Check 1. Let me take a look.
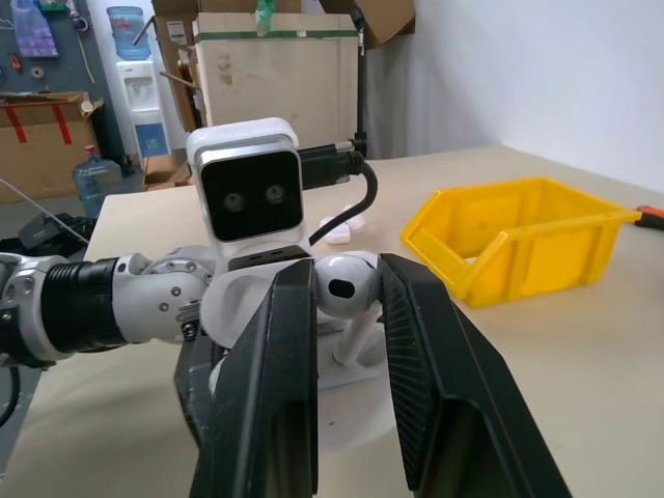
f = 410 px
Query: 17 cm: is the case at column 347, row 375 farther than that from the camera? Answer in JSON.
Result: {"result": false}
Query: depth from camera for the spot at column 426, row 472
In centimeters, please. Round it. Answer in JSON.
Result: {"result_cm": 7}
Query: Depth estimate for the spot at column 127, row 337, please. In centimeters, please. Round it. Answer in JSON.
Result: {"result_cm": 24}
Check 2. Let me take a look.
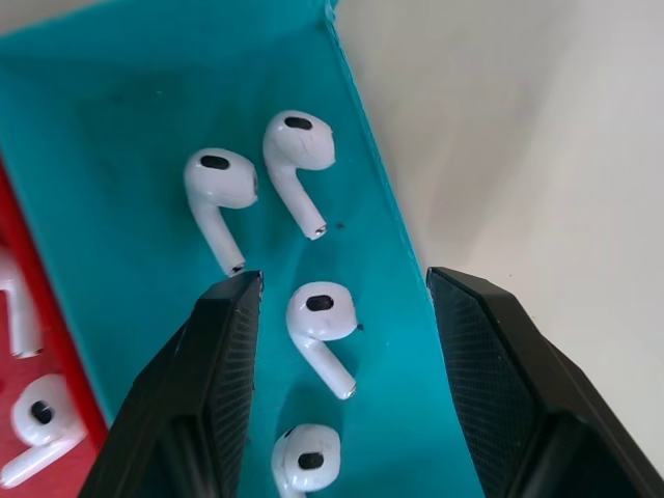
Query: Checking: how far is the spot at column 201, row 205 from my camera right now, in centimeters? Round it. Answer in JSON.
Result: {"result_cm": 11}
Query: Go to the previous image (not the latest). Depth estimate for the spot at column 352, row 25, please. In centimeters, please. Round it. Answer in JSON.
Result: {"result_cm": 115}
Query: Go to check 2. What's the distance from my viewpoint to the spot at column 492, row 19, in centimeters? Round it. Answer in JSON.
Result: {"result_cm": 12}
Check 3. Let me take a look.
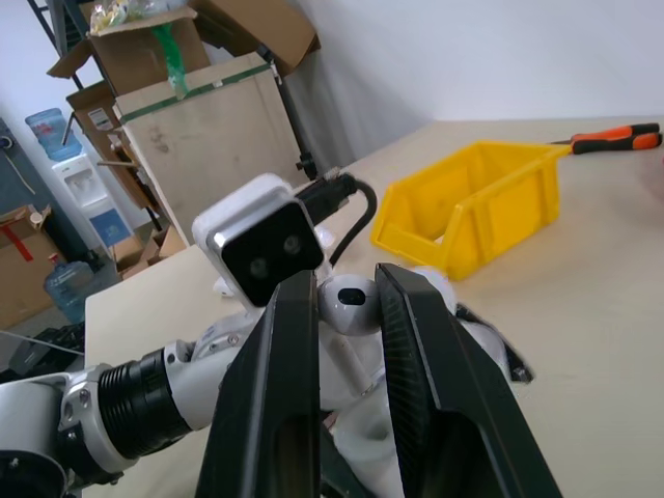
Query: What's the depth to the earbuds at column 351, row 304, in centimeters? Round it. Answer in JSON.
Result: {"result_cm": 10}
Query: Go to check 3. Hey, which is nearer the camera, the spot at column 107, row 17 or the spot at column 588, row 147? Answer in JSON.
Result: {"result": "spot at column 588, row 147"}
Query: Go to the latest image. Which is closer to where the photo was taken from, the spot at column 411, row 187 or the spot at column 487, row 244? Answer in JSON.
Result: {"result": "spot at column 487, row 244"}
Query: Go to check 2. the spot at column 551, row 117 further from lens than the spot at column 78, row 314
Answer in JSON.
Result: {"result": true}
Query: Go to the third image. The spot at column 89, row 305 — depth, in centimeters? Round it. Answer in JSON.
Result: {"result_cm": 67}
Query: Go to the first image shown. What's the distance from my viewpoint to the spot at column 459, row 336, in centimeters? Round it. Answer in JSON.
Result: {"result_cm": 7}
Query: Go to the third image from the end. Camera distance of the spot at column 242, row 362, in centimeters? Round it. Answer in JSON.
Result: {"result_cm": 6}
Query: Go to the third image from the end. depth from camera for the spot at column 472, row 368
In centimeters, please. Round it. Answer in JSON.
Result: {"result_cm": 6}
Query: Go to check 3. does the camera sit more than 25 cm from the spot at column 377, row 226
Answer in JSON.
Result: {"result": true}
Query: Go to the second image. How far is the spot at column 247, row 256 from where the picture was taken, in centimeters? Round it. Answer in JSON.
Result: {"result_cm": 12}
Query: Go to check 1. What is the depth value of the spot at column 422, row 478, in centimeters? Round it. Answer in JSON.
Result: {"result_cm": 7}
